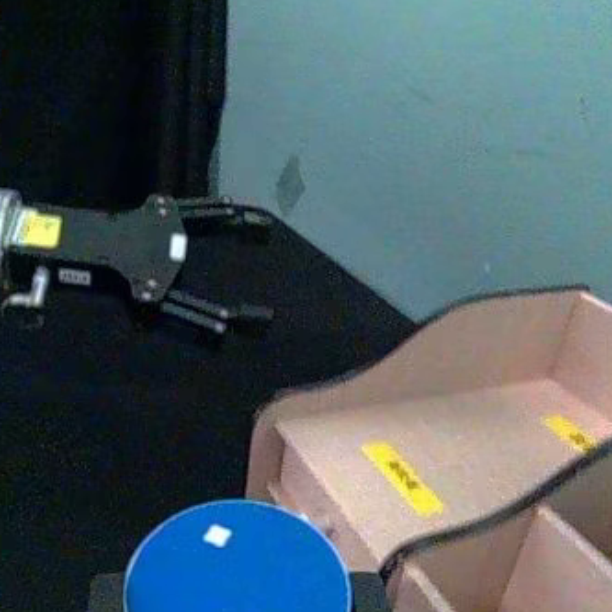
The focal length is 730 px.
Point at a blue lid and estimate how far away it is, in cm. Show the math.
Position in the image: (238, 589)
Edge pixels: (125, 597), (350, 597)
Size in the image = 350 − 125 = 225 px
Physical size ≈ 4.6 cm
Depth = focal length × physical size / size in the image = 730 × 4.6 / 225 = 14.9 cm
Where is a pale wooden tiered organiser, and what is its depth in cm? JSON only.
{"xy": [487, 410], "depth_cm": 37.7}
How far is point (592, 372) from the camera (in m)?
0.380
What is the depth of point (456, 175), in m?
0.589
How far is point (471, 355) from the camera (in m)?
0.380
